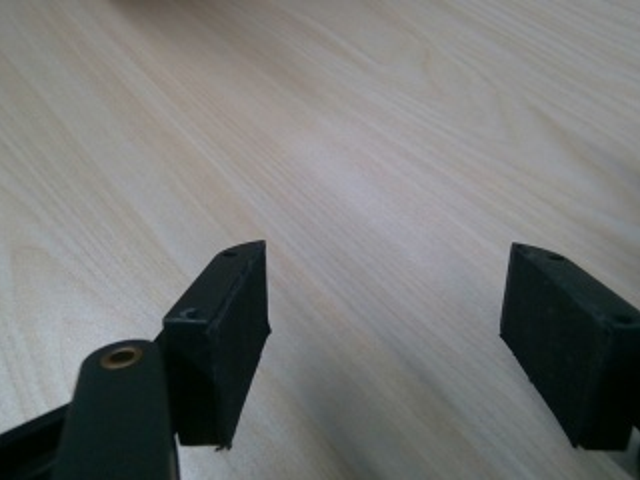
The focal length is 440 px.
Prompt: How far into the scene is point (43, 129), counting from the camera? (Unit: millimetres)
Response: 180 millimetres

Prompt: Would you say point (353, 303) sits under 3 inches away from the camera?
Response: no

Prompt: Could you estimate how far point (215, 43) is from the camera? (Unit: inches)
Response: 8.1 inches

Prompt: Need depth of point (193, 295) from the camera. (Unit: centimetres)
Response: 7.4 centimetres

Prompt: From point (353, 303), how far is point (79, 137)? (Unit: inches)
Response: 5.1 inches

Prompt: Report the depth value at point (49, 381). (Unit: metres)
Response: 0.127 metres

